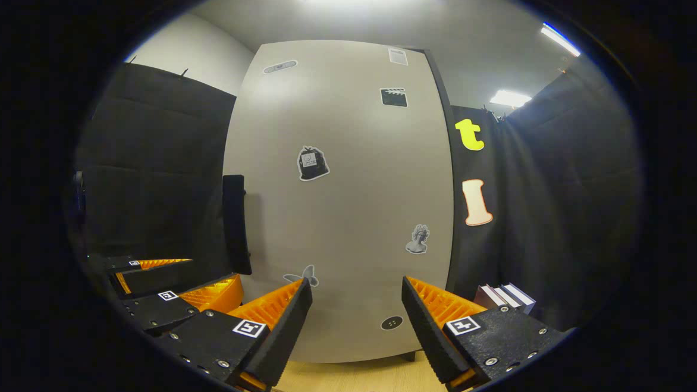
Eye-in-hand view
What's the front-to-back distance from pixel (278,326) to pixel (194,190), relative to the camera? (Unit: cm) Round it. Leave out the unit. 64
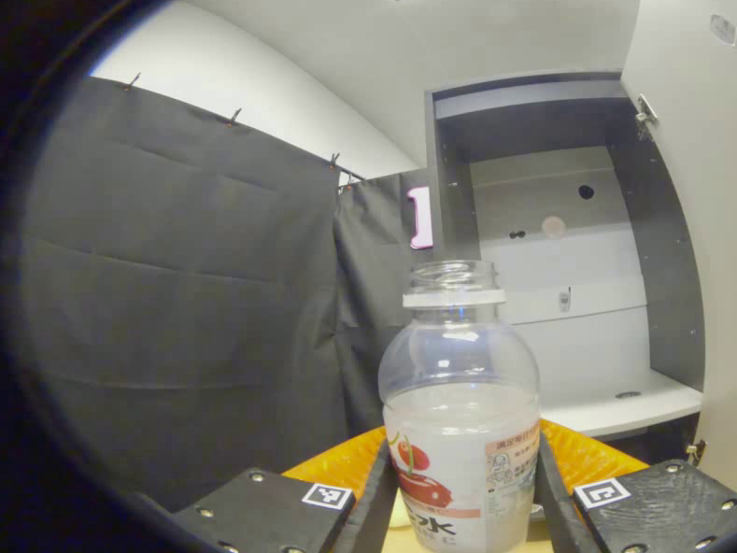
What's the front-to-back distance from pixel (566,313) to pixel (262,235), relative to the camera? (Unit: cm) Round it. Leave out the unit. 46
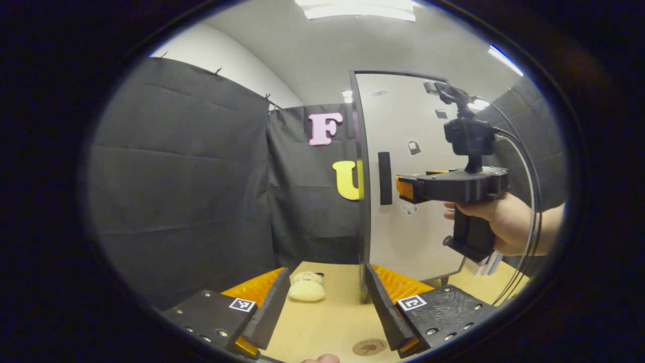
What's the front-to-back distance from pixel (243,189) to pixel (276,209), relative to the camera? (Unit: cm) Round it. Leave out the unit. 18
